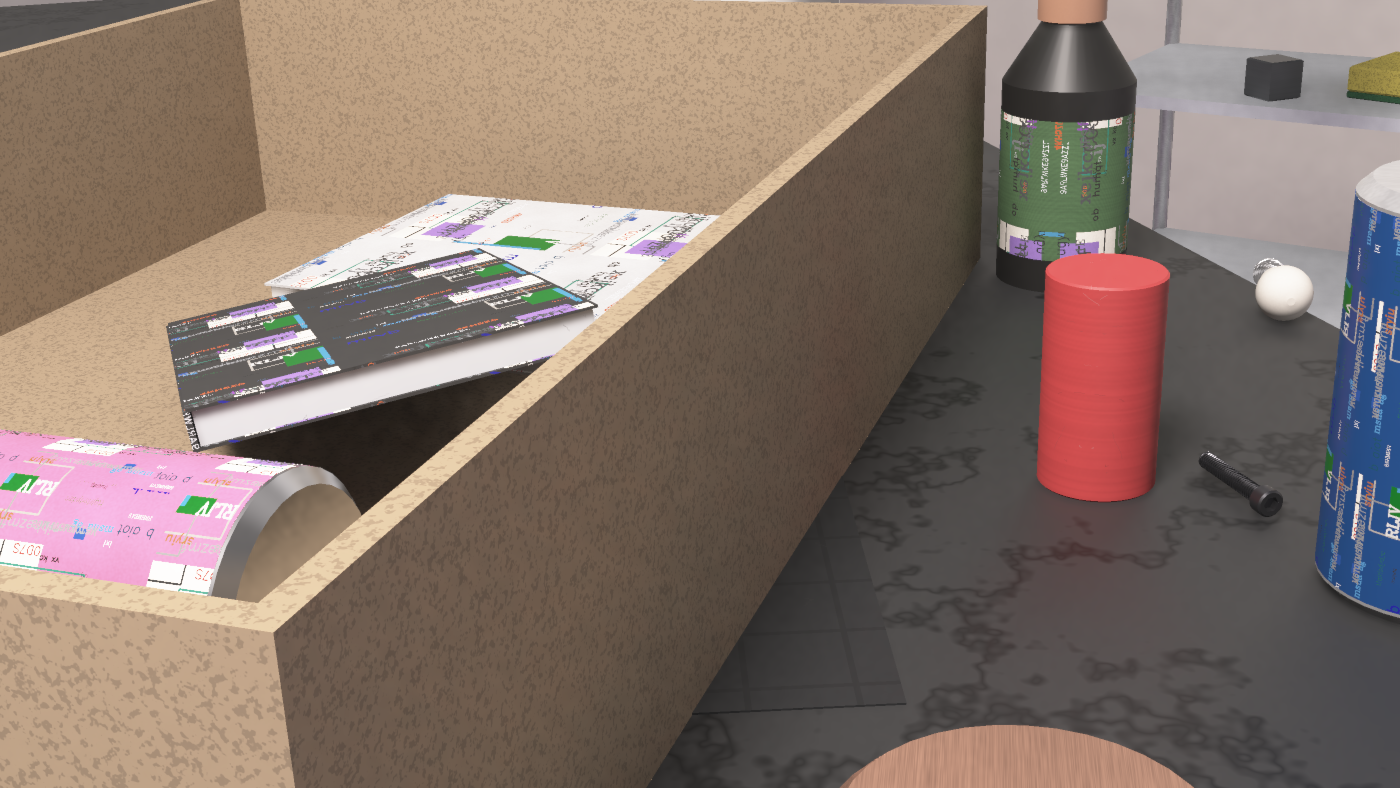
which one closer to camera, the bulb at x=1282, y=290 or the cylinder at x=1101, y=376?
cylinder
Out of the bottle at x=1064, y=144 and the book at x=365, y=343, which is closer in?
book
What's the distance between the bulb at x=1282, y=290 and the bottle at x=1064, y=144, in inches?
4.4
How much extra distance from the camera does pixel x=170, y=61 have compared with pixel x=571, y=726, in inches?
18.8
